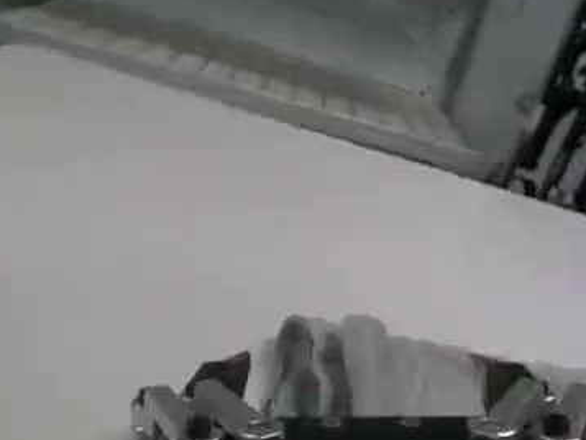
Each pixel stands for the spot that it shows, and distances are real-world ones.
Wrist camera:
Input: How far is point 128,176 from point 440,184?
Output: ~34.0 centimetres
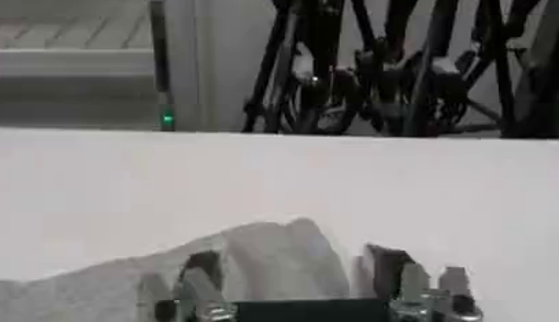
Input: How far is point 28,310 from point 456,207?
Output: ~20.0 centimetres
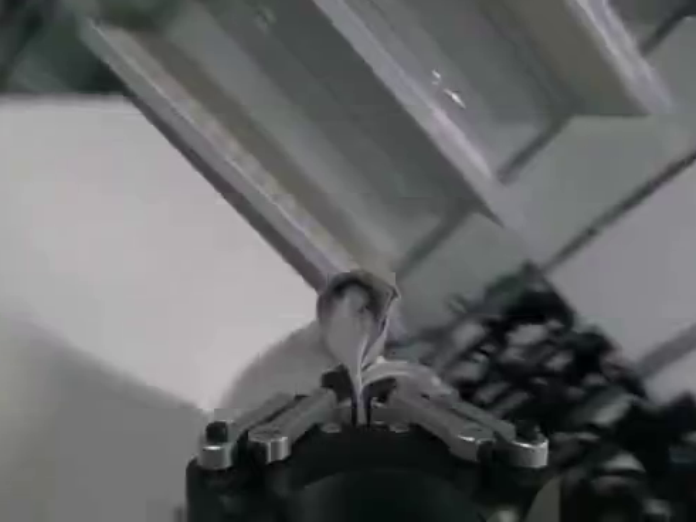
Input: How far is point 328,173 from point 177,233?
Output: ~89.6 centimetres
